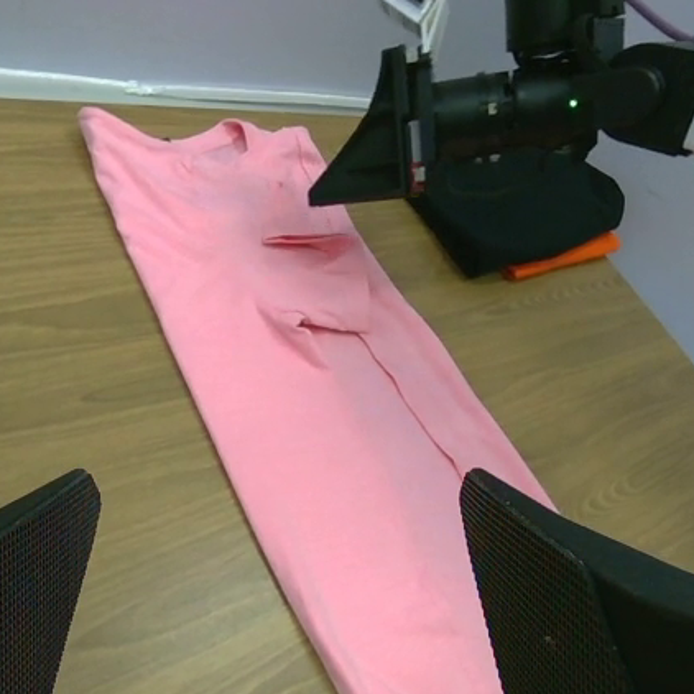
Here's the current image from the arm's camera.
Straight-line distance, gripper fingertips to the pink cloth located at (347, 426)? I need it in centimeters. Roughly is fine.
About 35 cm
